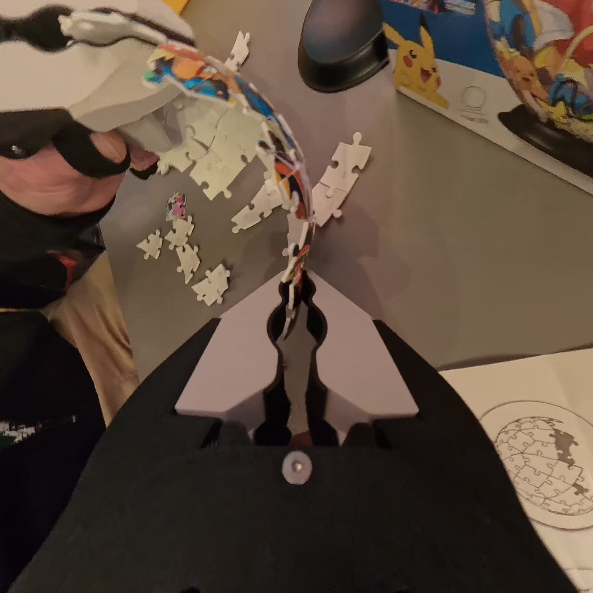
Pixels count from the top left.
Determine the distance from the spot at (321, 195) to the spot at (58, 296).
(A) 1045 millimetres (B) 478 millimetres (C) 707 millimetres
B
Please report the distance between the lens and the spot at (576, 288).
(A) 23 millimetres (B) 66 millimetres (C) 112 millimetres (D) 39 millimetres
C
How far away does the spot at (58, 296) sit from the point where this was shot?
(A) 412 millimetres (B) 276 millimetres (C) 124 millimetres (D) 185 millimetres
A
